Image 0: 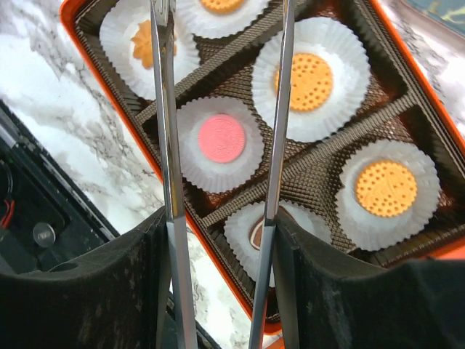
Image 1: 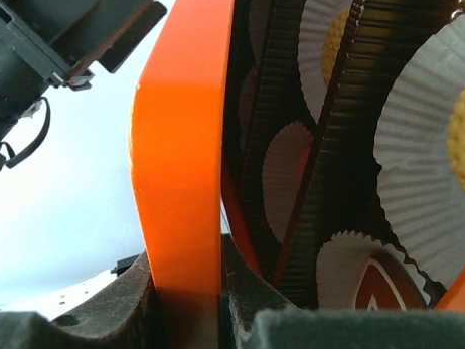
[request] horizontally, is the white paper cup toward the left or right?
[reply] right
